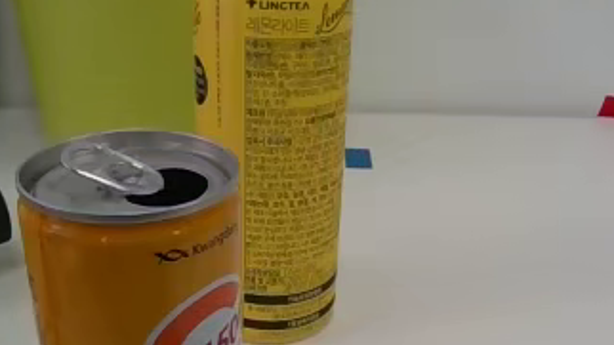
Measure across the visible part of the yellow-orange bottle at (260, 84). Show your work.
Physical size ≈ 6.0 cm
Edges: (195, 84), (347, 84)
Size in pixels = 347 - 195 = 152 px
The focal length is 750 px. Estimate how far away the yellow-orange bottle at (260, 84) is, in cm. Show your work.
Depth = focal length · physical size / size in pixels = 750 · 6.0 / 152 = 29.6 cm
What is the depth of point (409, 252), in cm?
42.4
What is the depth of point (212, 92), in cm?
29.0
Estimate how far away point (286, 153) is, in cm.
29.4
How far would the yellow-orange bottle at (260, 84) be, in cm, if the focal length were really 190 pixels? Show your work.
Depth = focal length · physical size / size in pixels = 190 · 6.0 / 152 = 7.5 cm
